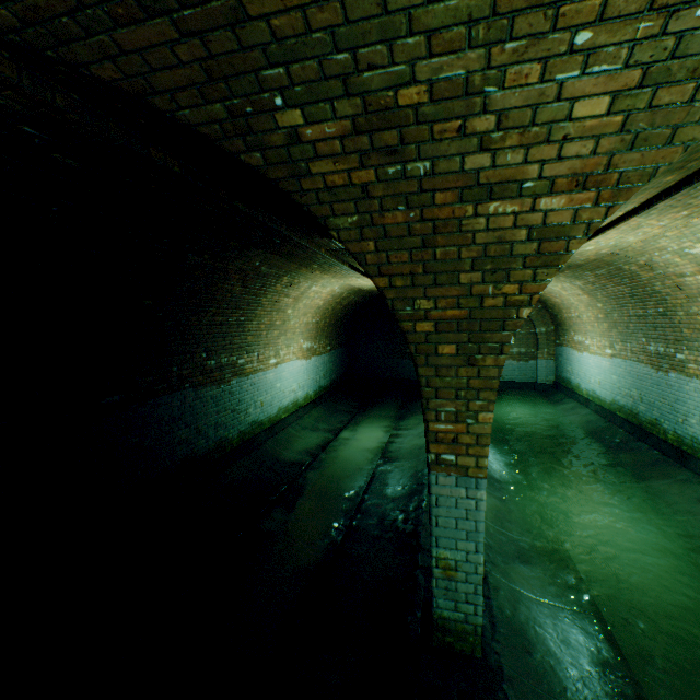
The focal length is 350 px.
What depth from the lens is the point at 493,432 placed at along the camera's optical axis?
1061 cm

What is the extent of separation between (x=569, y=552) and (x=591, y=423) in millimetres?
6836

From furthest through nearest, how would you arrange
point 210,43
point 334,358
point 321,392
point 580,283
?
point 334,358 → point 321,392 → point 580,283 → point 210,43

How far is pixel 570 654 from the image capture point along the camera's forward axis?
353cm

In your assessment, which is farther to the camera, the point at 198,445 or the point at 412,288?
the point at 198,445

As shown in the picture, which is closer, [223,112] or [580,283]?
[223,112]

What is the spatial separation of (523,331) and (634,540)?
12178 millimetres

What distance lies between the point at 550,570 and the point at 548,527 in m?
1.13

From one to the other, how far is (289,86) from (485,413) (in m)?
2.45

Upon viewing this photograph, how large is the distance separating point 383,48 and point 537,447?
34.1 feet

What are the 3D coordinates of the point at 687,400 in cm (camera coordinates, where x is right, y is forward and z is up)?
(700, 726, -106)

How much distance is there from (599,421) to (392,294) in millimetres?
11116

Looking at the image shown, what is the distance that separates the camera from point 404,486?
7.06 meters

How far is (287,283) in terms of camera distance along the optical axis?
8.45 m

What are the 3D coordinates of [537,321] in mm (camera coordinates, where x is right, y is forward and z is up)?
(8562, 15977, 1323)

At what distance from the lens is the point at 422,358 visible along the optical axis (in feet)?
9.03

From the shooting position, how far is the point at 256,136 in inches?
74.8

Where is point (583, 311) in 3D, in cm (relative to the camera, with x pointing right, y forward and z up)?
(784, 1176, 130)

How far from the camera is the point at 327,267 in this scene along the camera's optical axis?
7.48 m

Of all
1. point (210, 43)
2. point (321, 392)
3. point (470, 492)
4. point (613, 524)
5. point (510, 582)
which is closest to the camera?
point (210, 43)

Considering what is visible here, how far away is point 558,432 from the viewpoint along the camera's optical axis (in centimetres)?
1082

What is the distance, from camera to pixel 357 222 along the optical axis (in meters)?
2.27

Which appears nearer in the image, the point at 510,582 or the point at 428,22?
the point at 428,22
